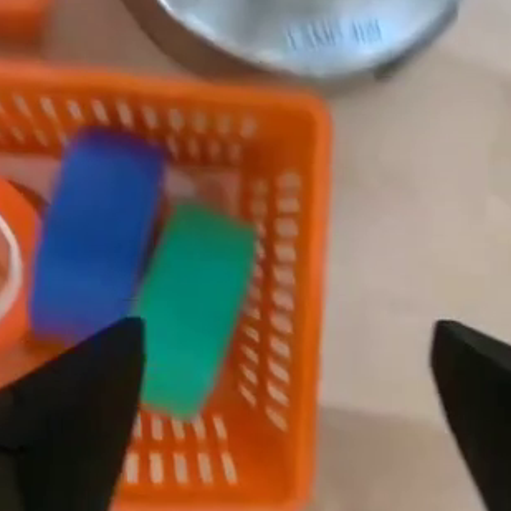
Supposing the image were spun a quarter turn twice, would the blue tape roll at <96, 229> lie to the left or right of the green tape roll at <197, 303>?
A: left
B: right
B

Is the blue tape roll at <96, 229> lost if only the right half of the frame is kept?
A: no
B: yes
B

